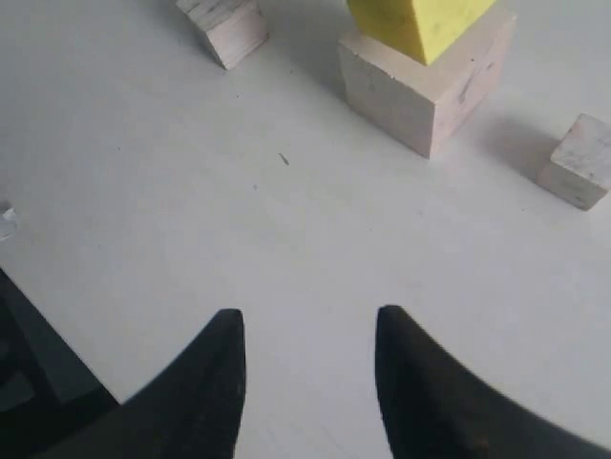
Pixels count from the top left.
**From the camera's view, which way, left or right, would the yellow cube at pixel column 421, row 29 need to slide to meet the gripper?**
Left.

**If the gripper closed right now aiming at the smallest cube at pixel column 576, row 174, on which side of the gripper, from the camera's view, would the smallest cube at pixel column 576, row 174 be left behind, right or left?**
Right.

**If the photo were cut along a vertical line running between the yellow cube at pixel column 421, row 29 and the smallest cube at pixel column 576, row 174, which piece would hold the smallest cube at pixel column 576, row 174, the left or right one?**
Right.

**Which way should the gripper move sideways to back away from the large block at pixel column 418, row 102, left or right, from the camera's view?**
Left.

